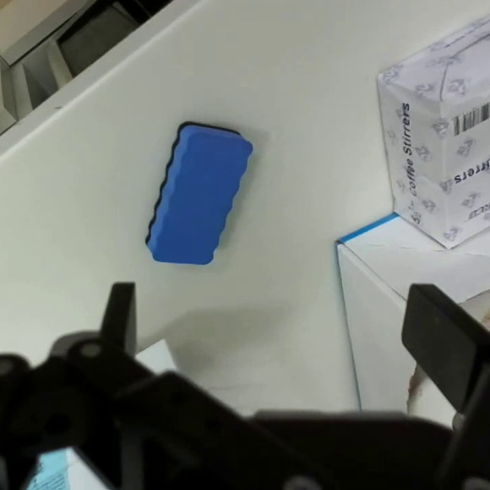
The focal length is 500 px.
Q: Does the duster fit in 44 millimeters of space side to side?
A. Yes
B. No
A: B. No
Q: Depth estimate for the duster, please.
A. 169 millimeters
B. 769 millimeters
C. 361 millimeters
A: C. 361 millimeters
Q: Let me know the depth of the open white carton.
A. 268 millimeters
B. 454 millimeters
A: B. 454 millimeters
